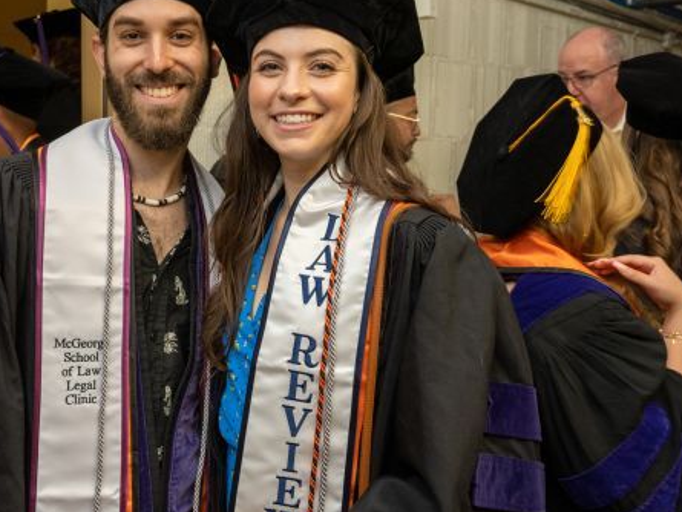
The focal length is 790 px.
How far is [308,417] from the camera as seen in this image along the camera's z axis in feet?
4.20

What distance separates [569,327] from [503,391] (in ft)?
0.82

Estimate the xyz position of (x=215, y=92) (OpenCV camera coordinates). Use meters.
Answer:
(-0.47, -0.62, 2.91)

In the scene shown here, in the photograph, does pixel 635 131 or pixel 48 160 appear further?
pixel 635 131

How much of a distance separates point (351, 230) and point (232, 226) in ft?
1.02

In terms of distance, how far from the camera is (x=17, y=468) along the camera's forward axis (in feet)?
4.22

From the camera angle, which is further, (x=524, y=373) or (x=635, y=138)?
(x=635, y=138)

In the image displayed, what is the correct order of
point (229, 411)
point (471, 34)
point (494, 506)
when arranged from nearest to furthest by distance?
point (494, 506), point (229, 411), point (471, 34)

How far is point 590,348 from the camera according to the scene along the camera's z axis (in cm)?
141

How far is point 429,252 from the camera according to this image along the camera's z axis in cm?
126

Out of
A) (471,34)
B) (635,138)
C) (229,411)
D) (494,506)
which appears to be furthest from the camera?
(471,34)

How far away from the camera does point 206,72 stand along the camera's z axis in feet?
5.34

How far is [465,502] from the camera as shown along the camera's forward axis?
1.15 metres

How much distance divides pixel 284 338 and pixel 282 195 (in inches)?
13.2

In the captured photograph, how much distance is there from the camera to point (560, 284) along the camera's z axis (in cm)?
147

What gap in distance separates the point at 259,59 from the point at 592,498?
37.7 inches

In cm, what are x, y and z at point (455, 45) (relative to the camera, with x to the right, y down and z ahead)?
(58, -108, 412)

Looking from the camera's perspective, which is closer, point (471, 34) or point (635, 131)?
point (635, 131)

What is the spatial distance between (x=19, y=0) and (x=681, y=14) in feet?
17.1

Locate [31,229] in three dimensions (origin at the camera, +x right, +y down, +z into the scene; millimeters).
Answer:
(-560, -48, 1366)

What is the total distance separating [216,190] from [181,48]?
310mm

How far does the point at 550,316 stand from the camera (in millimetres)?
1442

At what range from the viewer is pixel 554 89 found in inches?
61.1
